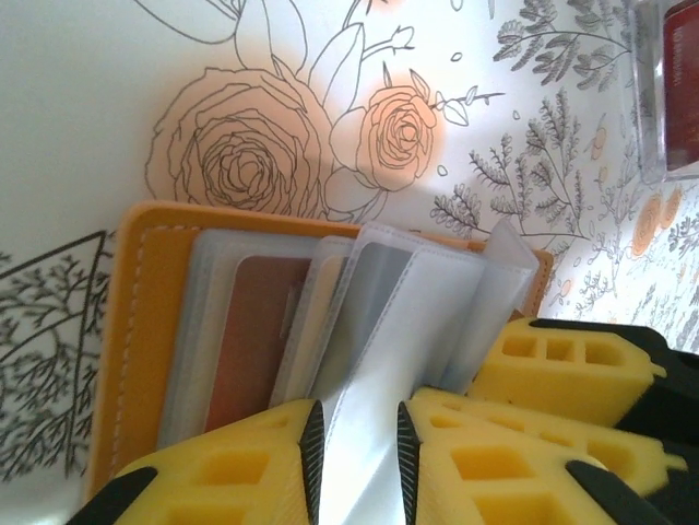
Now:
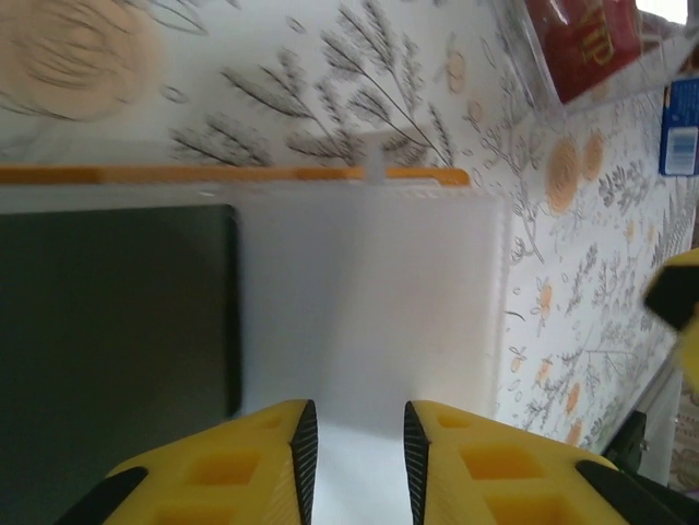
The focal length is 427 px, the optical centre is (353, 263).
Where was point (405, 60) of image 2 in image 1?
[570, 136]
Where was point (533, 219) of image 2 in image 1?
[618, 262]
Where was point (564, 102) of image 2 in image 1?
[670, 169]
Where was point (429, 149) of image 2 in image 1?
[568, 206]
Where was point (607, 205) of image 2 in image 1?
[671, 250]
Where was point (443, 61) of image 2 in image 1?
[593, 135]
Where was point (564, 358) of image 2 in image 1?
hidden
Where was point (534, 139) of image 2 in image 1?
[635, 195]
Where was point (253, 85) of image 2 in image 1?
[483, 162]
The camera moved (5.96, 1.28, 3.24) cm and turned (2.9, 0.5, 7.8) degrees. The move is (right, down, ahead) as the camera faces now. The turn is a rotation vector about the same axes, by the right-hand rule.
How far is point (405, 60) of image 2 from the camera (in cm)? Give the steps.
Same point in image 1: (570, 136)
Lens distortion: small
Without the rotation = (570, 136) rotated by (-2.9, -0.5, -7.8) degrees = (545, 132)
Disparity in x = 545 − 405 = 140 px
Pixels from centre = 545 − 353 = 192 px
Depth = (focal length × move right − pixels from centre × move ahead) / disparity = (427 × 5.96 − 192 × 3.24) / 140 = (2544.92 − 622.08) / 140 = 1922.84 / 140 = 13.7 cm
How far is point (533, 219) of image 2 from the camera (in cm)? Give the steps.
Same point in image 1: (618, 262)
Lens distortion: small
Without the rotation = (618, 262) rotated by (-2.9, -0.5, -7.8) degrees = (612, 248)
Disparity in x = 612 − 533 = 79 px
Pixels from centre = 612 − 353 = 259 px
Depth = (focal length × move right − pixels from centre × move ahead) / disparity = (427 × 5.96 − 259 × 3.24) / 79 = (2544.92 − 839.16) / 79 = 1705.76 / 79 = 21.6 cm
